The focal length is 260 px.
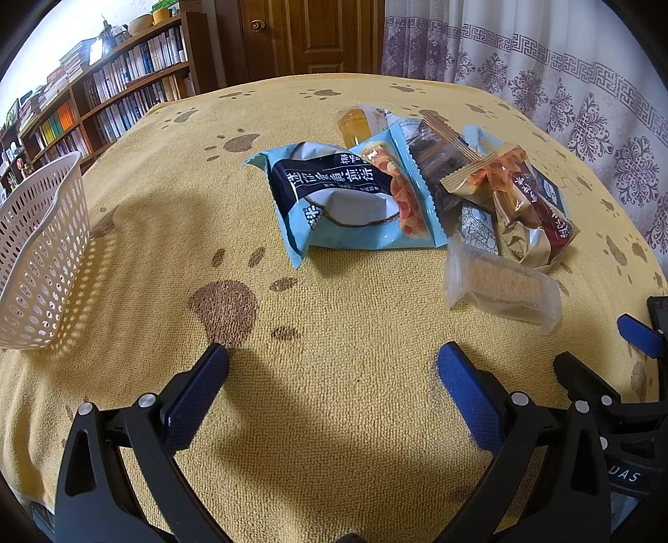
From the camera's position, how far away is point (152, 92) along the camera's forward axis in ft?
2.620

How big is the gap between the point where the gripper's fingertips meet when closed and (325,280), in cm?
3.2

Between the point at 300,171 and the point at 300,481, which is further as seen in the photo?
the point at 300,171

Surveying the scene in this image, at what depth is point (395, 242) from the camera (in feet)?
0.456

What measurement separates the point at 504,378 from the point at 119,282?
0.784 ft

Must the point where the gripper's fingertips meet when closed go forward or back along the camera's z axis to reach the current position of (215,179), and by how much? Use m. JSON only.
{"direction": "forward", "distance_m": 0.063}

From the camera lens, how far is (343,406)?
0.098 m

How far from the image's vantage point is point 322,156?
0.126 metres

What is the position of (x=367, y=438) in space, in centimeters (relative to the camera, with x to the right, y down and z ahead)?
(1.5, 6.8, 9.0)

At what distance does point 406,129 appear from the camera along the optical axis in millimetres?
172

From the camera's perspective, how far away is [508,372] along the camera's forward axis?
10.0cm

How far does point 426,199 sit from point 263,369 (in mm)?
126

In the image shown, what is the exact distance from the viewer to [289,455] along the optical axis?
0.086 m

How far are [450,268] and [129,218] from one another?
244 millimetres

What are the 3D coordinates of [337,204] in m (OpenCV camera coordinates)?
(0.003, -0.033, 0.121)

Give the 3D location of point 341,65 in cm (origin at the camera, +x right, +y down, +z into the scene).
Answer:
(5.1, -104.7, 98.0)

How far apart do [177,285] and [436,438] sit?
0.517ft

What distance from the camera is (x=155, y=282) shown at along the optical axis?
5.27 inches

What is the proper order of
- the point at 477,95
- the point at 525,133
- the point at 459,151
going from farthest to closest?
the point at 477,95, the point at 525,133, the point at 459,151

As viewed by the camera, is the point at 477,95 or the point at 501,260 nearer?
the point at 501,260

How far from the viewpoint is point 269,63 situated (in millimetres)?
943

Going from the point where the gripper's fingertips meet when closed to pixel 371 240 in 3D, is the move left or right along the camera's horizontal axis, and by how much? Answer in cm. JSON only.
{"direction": "right", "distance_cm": 2.2}

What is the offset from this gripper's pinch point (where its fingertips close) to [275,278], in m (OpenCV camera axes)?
(-0.030, -0.032, 0.005)

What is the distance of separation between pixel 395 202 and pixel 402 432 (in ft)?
0.365

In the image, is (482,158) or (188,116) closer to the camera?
(482,158)

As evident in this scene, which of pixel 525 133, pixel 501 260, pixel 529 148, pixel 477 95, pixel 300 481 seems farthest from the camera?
pixel 477 95

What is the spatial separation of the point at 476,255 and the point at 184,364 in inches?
6.28
